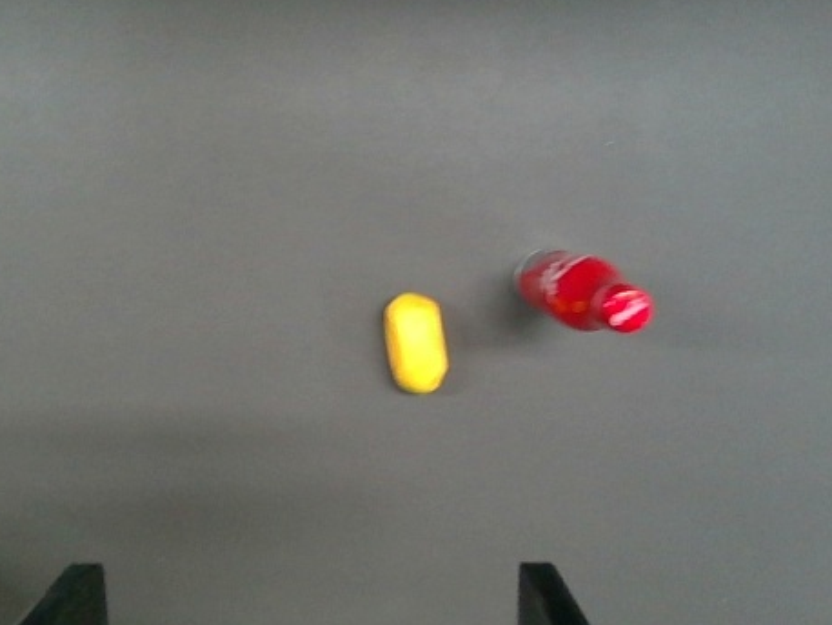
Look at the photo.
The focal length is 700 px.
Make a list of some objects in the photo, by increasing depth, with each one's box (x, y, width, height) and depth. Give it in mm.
- red bottle: [516, 251, 136, 81], 444 mm
- yellow object: [383, 293, 66, 101], 548 mm

